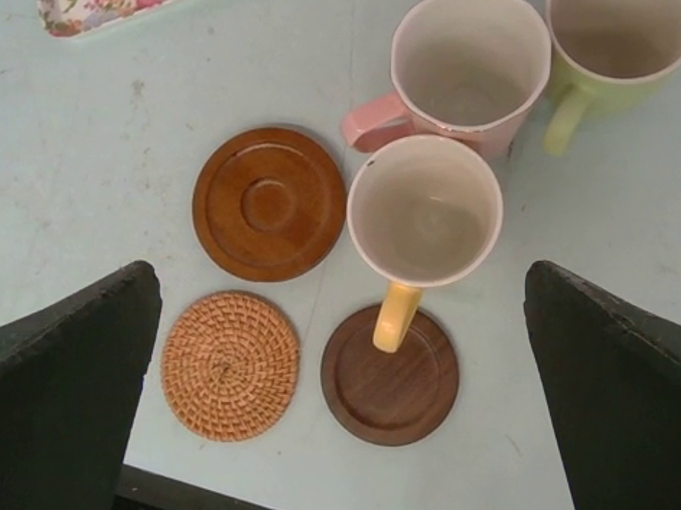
The pink mug and the woven coaster at pixel column 231, row 342 differ in distance from the gripper's fingertips, and the closer object is the pink mug.
To reach the woven coaster at pixel column 231, row 342, the dark wooden coaster at pixel column 388, row 389 would have to move horizontally in the image, toward the left.
The way the dark wooden coaster at pixel column 388, row 389 must go, vertically in the frame, to land at the pink mug is up.
